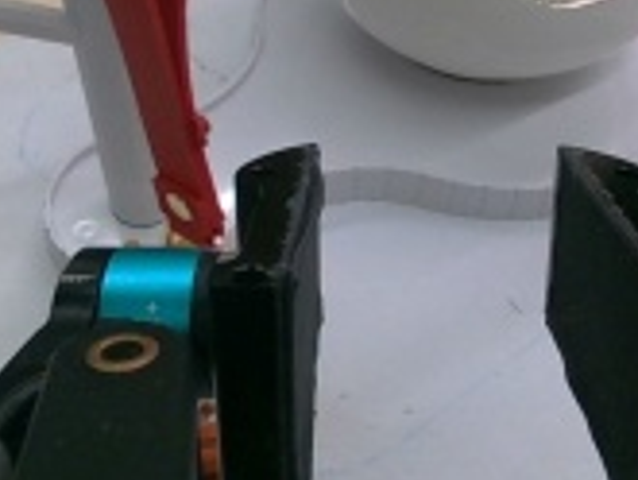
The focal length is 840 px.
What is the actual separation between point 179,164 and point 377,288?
0.087 m

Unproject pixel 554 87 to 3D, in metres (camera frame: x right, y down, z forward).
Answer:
(0.083, -0.054, 0.288)

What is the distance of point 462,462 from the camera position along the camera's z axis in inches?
8.66

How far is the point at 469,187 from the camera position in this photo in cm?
26.1

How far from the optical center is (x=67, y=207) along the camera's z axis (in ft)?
0.819

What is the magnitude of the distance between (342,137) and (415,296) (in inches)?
2.24

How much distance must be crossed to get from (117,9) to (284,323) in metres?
0.105

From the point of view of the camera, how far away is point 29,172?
0.273m

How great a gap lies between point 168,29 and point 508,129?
14.5 cm

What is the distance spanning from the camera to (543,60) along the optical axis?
0.252 meters

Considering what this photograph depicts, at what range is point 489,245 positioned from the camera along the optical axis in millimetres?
262

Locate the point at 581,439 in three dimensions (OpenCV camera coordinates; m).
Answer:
(0.070, 0.053, 0.225)

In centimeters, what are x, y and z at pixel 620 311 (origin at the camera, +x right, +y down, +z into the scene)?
(3.1, 0.7, 8.6)

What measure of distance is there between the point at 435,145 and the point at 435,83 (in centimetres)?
2.9

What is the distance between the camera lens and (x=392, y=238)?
262 mm

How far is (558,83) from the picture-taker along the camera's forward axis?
0.949 ft

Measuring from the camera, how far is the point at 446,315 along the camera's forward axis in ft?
0.807

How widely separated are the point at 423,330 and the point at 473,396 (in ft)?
0.078
